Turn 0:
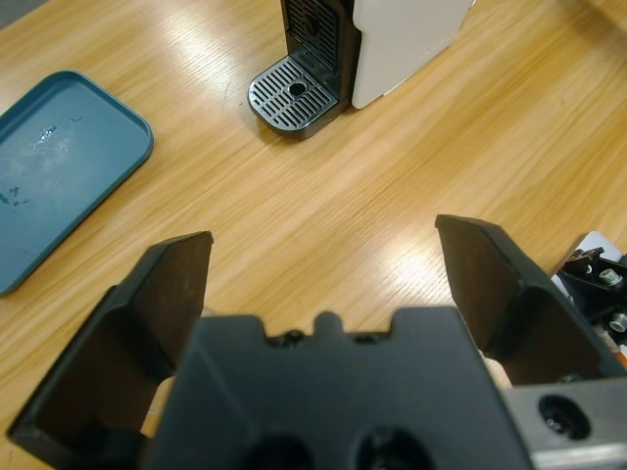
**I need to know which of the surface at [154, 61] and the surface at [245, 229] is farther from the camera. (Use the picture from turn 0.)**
the surface at [154, 61]

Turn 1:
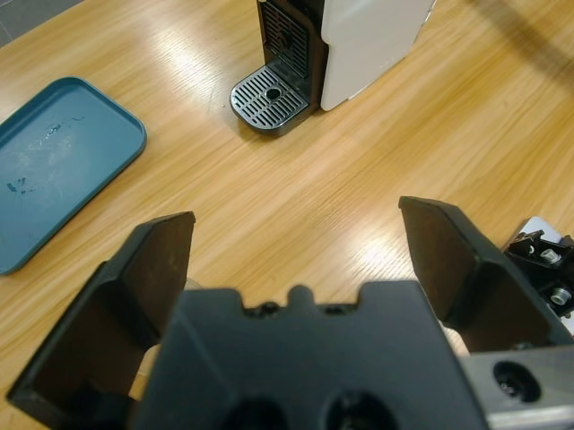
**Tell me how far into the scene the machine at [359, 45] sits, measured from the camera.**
11.2 inches

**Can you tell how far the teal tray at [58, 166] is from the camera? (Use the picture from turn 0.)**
12.1 inches

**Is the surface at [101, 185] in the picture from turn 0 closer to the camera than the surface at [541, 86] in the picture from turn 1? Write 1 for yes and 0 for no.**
1

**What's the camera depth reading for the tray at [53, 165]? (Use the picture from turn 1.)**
12.4 inches

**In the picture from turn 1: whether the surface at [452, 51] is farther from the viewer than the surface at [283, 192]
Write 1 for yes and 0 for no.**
1

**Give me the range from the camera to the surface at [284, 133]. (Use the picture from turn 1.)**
13.3 inches

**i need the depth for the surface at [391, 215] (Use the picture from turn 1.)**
12.5 inches

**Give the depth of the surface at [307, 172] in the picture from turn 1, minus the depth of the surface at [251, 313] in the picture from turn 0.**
2.0 inches

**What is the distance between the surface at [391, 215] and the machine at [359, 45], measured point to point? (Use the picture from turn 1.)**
7.5 inches

